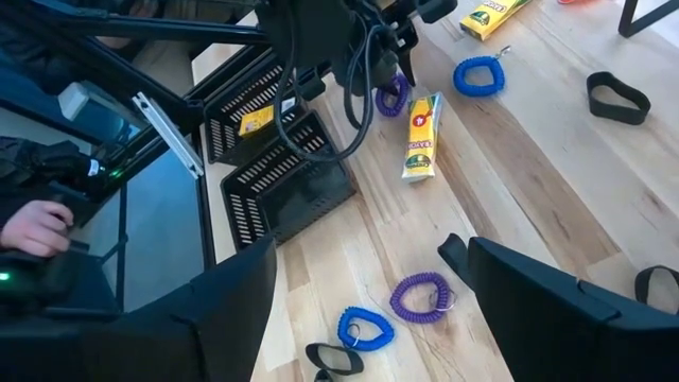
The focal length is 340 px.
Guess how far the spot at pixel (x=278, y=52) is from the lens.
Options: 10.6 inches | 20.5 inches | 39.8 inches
10.6 inches
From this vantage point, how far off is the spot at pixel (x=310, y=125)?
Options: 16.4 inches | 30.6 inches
16.4 inches
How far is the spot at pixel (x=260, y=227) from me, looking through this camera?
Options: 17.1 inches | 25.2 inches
17.1 inches
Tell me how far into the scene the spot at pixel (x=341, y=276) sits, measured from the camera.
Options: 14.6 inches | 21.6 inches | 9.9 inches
14.6 inches
